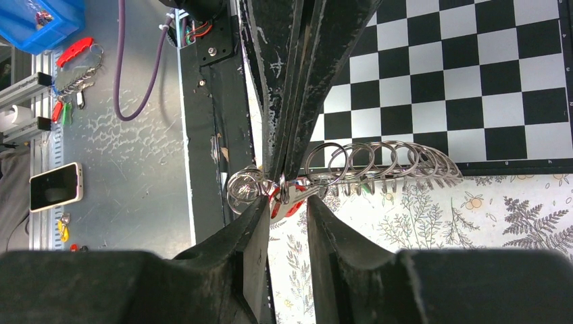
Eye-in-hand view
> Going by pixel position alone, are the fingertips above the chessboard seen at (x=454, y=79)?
No.
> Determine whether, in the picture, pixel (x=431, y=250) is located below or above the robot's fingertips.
Below.
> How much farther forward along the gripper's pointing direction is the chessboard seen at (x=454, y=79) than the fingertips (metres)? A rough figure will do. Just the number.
0.20
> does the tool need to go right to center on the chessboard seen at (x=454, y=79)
Yes.
